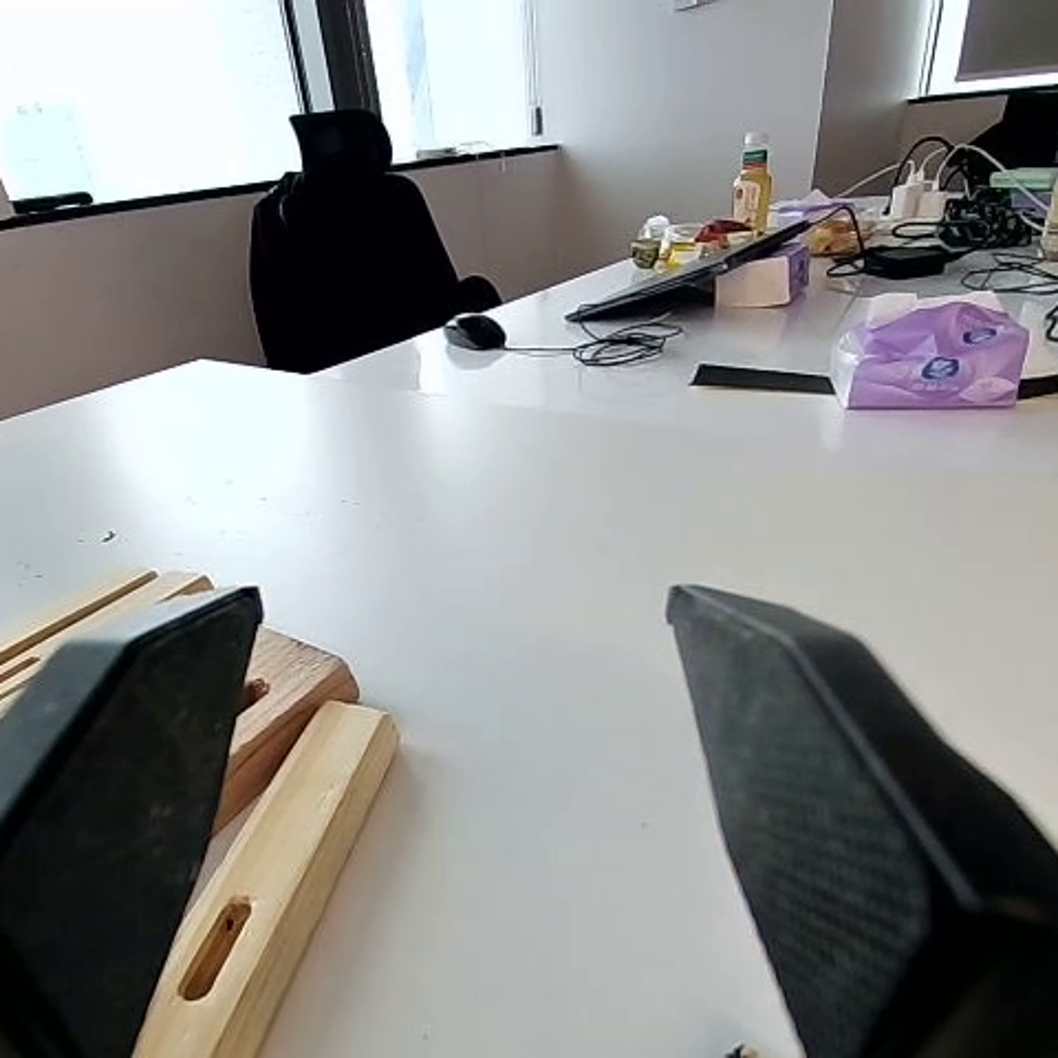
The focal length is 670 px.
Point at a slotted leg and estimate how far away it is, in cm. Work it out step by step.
Position in the image: (272, 873)
Endpoints: (218, 865), (322, 914)
Size in the image = sqrt((322 - 218)**2 + (914 - 865)**2) = 115 px
Physical size ~ 3.9 cm
Depth = focal length * physical size / size in the image = 670 * 3.9 / 115 = 22.7 cm
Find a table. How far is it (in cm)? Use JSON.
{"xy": [565, 483], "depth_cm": 50.8}
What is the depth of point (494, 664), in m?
0.340
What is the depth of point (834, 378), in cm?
60.8
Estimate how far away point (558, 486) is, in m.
0.506
